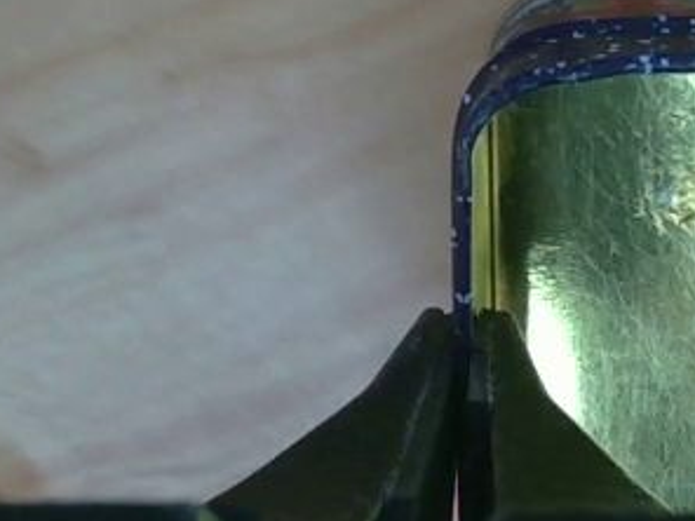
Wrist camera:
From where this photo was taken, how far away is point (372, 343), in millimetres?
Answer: 181
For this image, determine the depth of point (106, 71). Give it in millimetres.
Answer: 169
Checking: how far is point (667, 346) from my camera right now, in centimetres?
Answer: 17.1
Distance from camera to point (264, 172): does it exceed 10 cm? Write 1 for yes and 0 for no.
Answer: 1
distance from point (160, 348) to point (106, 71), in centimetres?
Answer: 4.9
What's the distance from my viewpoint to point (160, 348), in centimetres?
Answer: 18.6
